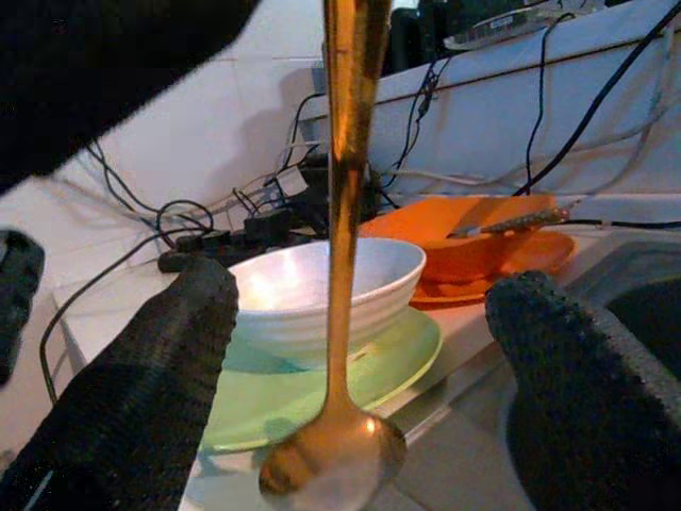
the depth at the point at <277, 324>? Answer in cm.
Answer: about 25.5 cm
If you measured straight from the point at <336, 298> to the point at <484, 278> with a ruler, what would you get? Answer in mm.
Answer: about 327 mm
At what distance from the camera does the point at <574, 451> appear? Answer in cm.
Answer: about 7.0 cm
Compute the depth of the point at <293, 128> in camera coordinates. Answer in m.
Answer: about 0.867 m
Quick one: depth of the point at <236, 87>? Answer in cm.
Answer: about 79.3 cm
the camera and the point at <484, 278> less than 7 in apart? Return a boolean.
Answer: false
